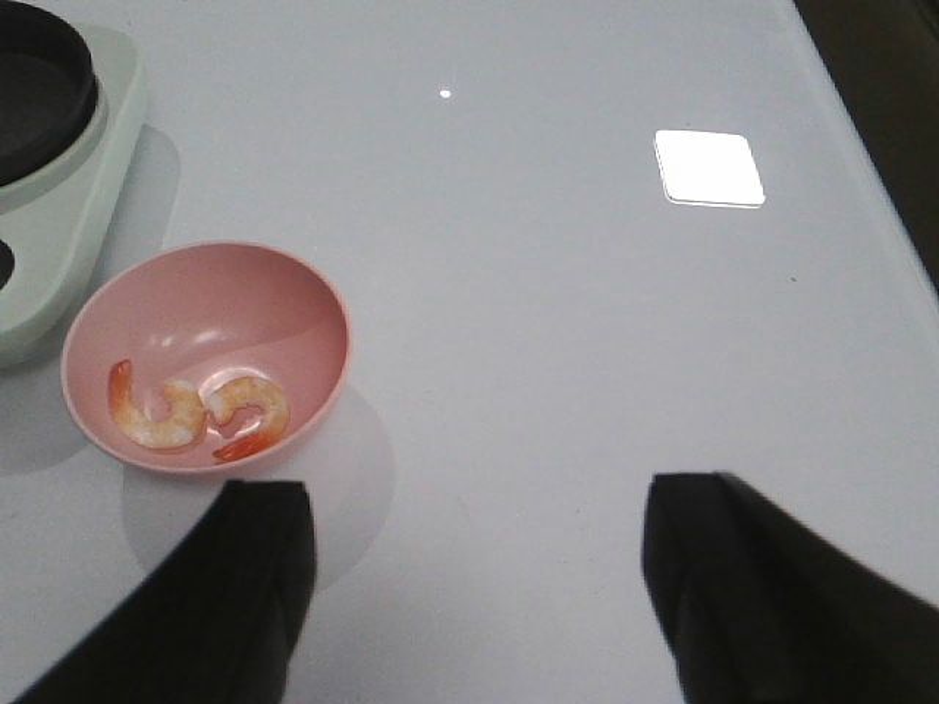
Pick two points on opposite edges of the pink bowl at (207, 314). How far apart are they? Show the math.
Physical size ≈ 13.1 cm
Edge pixels: (62, 357), (348, 357)
Size in pixels = 348 − 62 = 286 px
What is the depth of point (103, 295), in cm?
36.0
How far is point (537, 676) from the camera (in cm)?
34.0
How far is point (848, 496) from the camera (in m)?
0.406
